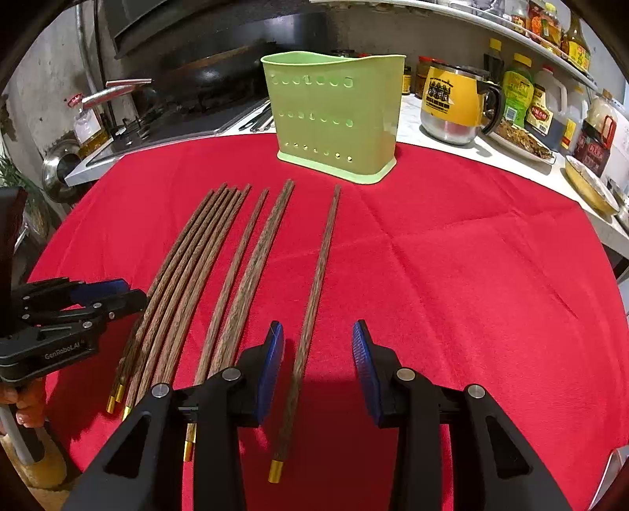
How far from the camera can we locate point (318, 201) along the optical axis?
0.226m

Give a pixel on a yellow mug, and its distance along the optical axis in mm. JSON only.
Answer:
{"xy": [452, 102], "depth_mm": 245}

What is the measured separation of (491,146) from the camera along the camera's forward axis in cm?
32.1

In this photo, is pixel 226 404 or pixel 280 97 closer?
pixel 226 404

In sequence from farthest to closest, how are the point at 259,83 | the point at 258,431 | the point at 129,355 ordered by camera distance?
the point at 259,83
the point at 129,355
the point at 258,431

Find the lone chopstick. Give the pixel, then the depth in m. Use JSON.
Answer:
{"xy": [318, 274], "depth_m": 0.174}

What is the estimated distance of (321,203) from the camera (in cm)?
22.4

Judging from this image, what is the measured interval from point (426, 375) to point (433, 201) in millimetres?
170

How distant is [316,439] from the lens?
0.112m

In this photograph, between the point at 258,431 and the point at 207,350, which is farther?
the point at 207,350

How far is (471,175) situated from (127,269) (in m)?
0.417

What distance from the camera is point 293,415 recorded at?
0.397 ft

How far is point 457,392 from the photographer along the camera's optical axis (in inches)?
2.64

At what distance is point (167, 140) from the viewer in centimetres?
39.7

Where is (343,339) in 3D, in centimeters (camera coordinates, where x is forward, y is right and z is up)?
(14.7, 1.6, -4.5)

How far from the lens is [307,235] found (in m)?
0.201

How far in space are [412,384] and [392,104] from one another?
234 millimetres

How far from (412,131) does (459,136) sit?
0.082 meters

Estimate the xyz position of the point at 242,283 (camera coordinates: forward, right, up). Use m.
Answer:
(0.171, -0.055, -0.011)
